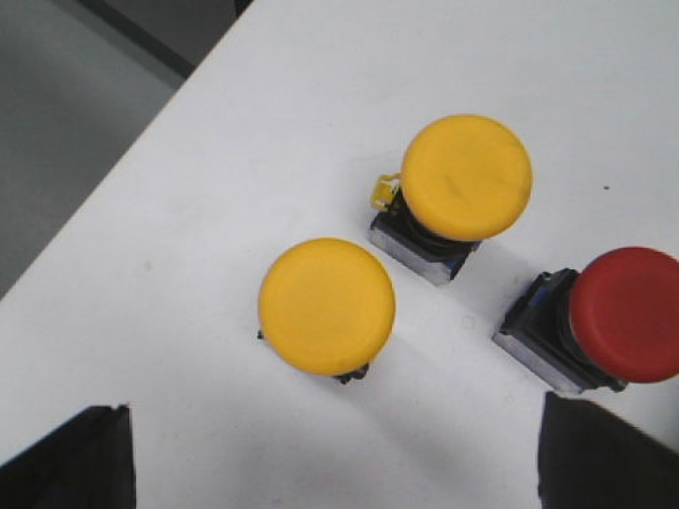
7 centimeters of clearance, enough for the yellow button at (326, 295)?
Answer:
Yes
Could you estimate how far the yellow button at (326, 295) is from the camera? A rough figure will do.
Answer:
0.18 meters
